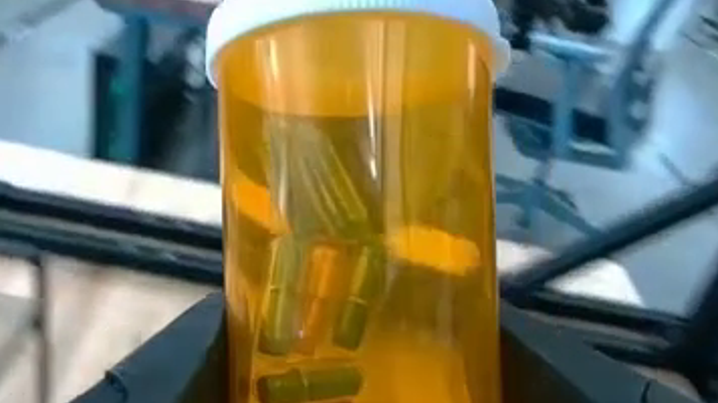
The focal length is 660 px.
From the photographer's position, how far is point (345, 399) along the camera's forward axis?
3.29 inches

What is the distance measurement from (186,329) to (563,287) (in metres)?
0.666

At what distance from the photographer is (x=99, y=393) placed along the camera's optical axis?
6.8 centimetres

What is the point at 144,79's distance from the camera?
1.621 meters

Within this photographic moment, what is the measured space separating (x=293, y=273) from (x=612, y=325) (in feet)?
2.072

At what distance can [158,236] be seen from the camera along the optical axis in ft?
2.061

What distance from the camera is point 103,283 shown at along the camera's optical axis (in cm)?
57.0

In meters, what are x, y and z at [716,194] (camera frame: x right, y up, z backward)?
(0.280, 0.005, -0.536)

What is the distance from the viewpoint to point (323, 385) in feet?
0.275

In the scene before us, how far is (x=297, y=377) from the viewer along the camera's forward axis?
0.084 metres

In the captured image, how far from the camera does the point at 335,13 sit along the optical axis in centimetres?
8.9

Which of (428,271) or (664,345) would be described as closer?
(428,271)

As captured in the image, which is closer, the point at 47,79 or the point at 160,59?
the point at 160,59

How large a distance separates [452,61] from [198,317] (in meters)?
0.051

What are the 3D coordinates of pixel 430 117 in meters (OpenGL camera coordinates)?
(0.010, 0.011, -0.091)

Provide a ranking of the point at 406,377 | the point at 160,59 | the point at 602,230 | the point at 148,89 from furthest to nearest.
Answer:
the point at 160,59 > the point at 148,89 > the point at 602,230 > the point at 406,377

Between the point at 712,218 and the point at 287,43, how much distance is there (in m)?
0.573

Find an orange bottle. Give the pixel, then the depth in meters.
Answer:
(360, 230), 0.087 meters
